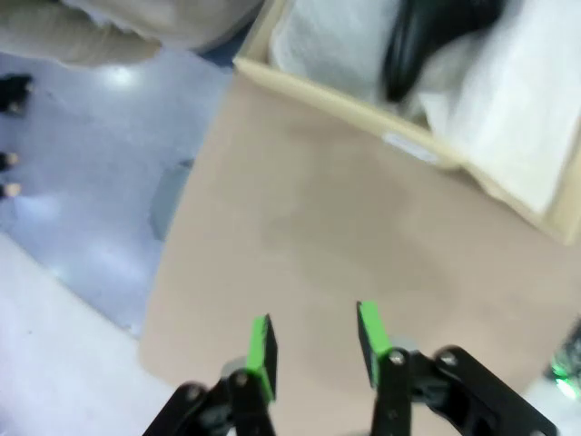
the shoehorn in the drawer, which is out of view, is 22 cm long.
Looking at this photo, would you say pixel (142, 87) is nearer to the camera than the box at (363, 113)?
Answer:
Nope.
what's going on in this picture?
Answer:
a black gripper with green pads is open over a tan tabletop, with an open box holding white paper and a shiny black item at the top.
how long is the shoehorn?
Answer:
the shoehorn is 22 cm long.
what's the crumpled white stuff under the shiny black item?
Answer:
it looks like packing paper
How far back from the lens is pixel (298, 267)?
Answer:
0.407 m or so.
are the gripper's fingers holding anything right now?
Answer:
no, they're empty
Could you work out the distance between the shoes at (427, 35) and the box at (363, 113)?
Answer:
Around 0.111 m.
